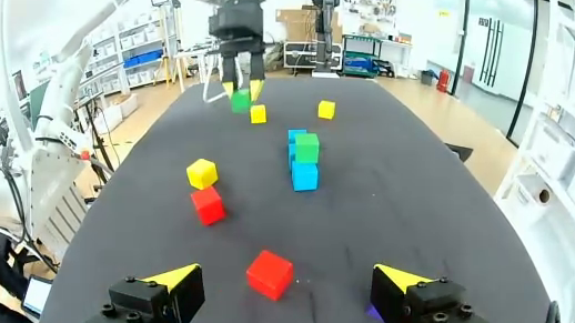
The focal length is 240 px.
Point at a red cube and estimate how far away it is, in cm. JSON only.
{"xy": [208, 202], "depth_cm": 25.4}
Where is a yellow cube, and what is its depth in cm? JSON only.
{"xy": [203, 171], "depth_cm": 29.9}
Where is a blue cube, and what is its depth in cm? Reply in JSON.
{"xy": [304, 172], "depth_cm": 30.3}
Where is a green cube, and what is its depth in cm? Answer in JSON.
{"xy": [306, 141], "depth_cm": 30.1}
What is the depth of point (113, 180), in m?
0.328
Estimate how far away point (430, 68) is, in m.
4.015
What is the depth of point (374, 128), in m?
0.472
